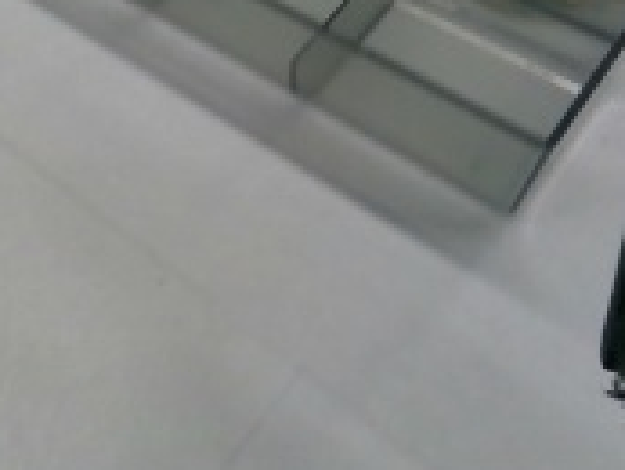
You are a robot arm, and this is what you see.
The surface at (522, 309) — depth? 7.8 inches
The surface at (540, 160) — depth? 6.8 inches
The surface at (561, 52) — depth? 9.0 inches
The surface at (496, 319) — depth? 7.8 inches
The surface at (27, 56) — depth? 8.9 inches
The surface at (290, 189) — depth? 8.3 inches
